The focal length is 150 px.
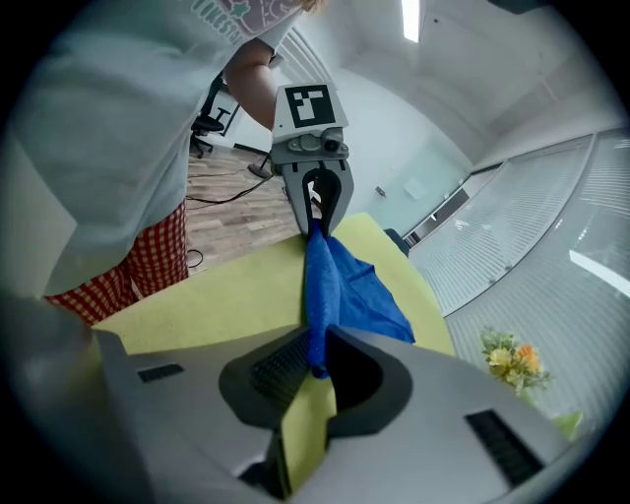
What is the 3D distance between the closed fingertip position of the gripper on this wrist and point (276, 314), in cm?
2.8

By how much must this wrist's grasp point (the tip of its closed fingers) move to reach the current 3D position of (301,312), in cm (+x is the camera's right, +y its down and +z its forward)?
(-1.0, 0.5, 2.8)

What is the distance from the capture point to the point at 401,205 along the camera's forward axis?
7.063 feet

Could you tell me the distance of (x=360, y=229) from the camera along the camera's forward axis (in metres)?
0.444

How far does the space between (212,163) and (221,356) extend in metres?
2.344

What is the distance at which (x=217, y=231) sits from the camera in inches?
41.02

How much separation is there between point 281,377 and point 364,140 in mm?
2916

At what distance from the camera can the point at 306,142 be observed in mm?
157

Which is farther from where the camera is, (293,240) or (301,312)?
(293,240)

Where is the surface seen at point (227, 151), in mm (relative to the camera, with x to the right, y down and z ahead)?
(-1562, -1717, 1999)

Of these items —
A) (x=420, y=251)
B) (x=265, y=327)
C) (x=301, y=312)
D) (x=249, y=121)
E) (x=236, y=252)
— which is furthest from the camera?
(x=249, y=121)

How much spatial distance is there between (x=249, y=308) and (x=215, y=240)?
116.1 cm

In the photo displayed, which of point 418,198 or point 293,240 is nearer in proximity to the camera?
point 293,240

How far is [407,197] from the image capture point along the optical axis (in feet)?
6.820

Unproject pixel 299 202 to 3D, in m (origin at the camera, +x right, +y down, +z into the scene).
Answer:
(-0.025, -0.063, 0.182)

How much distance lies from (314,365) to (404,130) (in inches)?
117.21

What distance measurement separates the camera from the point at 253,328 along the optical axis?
0.301ft

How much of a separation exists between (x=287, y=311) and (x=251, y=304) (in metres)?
0.035

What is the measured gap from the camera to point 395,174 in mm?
2062

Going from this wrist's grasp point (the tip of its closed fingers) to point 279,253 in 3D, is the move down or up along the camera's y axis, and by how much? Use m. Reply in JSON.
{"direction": "up", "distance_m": 0.051}

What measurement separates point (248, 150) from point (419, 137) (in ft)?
10.130

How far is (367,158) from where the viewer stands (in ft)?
7.114

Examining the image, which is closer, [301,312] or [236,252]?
[301,312]

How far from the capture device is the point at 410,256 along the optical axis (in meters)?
1.390

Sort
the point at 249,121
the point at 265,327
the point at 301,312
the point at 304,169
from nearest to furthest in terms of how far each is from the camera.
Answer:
the point at 265,327 → the point at 301,312 → the point at 304,169 → the point at 249,121

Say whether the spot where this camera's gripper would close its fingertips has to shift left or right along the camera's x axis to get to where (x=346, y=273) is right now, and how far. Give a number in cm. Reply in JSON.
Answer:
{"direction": "right", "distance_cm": 4.5}

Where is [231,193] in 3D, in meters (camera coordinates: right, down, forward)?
(-0.968, -0.644, 1.434)
